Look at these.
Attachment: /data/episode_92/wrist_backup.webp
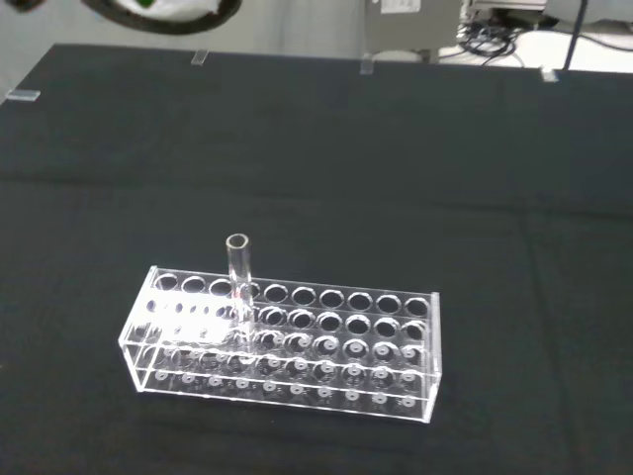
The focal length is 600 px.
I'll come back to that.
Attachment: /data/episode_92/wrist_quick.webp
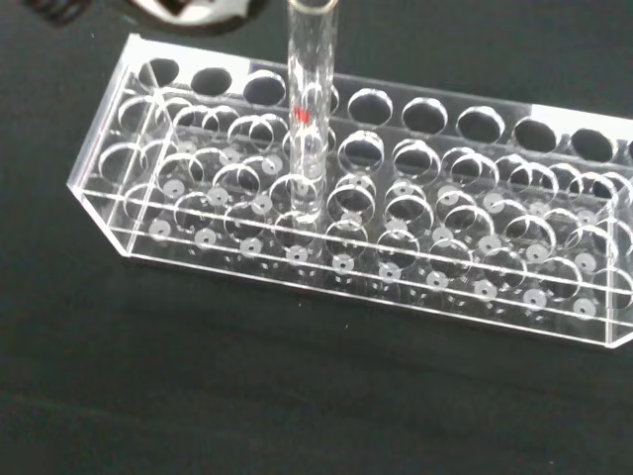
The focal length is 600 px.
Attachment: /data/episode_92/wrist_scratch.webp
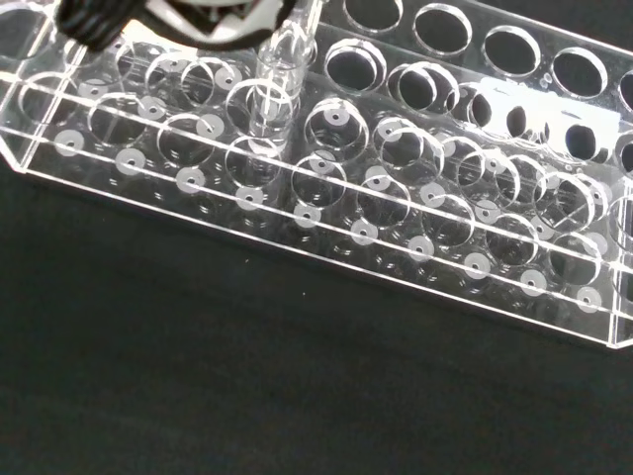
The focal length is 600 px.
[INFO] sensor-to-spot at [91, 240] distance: 23.2 cm
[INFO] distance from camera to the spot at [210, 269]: 23.6 cm
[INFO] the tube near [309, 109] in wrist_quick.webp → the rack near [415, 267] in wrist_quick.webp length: 11.4 cm
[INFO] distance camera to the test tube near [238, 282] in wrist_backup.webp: 46.8 cm
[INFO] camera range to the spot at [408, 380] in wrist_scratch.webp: 23.4 cm
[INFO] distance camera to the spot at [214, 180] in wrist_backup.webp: 73.6 cm
